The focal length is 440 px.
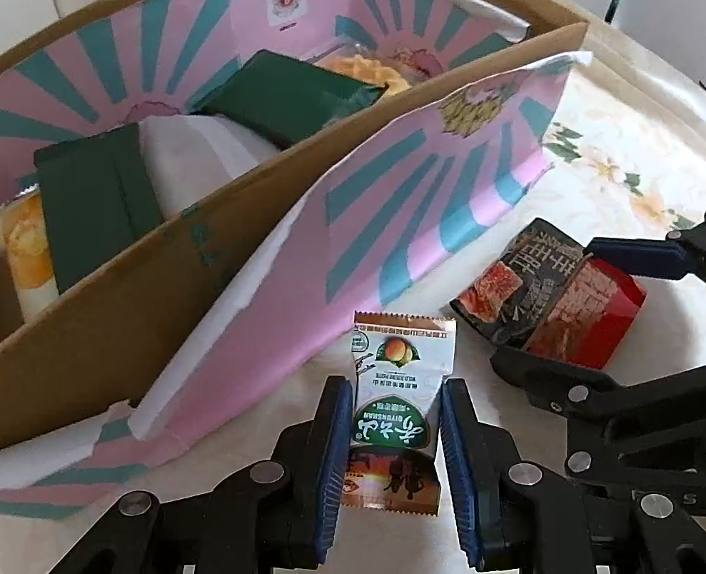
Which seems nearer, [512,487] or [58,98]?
[512,487]

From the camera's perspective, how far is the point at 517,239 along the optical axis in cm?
19.3

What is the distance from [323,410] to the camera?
0.104m

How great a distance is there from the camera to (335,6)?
247 millimetres

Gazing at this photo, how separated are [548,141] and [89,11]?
0.277 m

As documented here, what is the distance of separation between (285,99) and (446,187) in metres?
0.089

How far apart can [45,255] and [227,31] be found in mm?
155

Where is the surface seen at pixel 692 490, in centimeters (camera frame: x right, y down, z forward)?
(8.5, 5.4, 7.9)

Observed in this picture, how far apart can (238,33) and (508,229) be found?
0.610ft

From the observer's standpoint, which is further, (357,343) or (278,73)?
(278,73)

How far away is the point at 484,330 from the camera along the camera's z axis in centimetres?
17.3

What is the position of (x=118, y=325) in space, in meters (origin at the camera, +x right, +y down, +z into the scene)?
(-0.054, 0.009, 0.091)

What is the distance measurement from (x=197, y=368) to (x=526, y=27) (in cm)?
19.9

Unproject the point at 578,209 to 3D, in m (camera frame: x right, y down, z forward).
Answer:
(0.127, -0.044, 0.222)

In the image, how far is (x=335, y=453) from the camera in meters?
0.093

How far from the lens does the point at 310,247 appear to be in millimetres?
124

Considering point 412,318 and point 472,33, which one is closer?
point 412,318

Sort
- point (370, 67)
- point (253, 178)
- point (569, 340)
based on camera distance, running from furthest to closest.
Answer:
point (370, 67) > point (569, 340) > point (253, 178)

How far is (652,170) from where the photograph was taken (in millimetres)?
243

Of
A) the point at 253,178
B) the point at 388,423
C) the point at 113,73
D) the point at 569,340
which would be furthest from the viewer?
the point at 113,73

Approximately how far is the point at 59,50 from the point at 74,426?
18.1cm

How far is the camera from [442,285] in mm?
196

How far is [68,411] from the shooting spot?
0.307 feet
